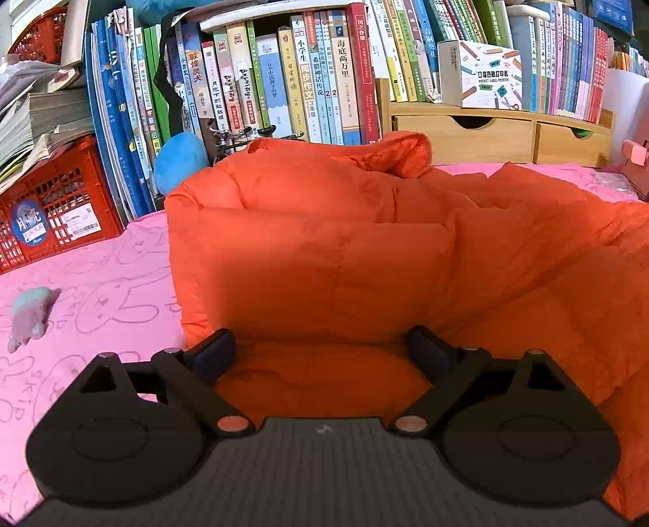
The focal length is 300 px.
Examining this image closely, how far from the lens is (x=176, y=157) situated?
0.947 feet

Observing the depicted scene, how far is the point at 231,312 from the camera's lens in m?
0.13

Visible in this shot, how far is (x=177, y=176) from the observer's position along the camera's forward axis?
29.3 centimetres

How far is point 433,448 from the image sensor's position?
5.0 centimetres

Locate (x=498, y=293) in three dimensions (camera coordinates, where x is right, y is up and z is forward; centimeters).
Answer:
(7.9, -1.4, 12.0)

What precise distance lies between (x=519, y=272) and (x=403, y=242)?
6.0 cm

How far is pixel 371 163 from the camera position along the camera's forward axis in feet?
0.86

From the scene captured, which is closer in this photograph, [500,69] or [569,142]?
[500,69]

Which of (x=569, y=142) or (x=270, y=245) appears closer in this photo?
(x=270, y=245)

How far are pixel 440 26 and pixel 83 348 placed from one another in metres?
0.56

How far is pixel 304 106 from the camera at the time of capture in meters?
0.35

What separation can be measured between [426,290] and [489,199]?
0.10 m

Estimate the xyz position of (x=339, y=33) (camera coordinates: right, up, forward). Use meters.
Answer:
(0.019, 0.283, 0.295)

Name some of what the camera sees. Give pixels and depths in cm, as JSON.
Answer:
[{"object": "pink sheet", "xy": [102, 284], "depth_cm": 24.2}]

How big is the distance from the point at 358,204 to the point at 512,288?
82 millimetres

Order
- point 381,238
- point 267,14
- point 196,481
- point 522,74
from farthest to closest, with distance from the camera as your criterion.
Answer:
1. point 522,74
2. point 267,14
3. point 381,238
4. point 196,481

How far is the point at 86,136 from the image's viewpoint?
0.857ft

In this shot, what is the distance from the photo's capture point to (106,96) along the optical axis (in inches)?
9.95
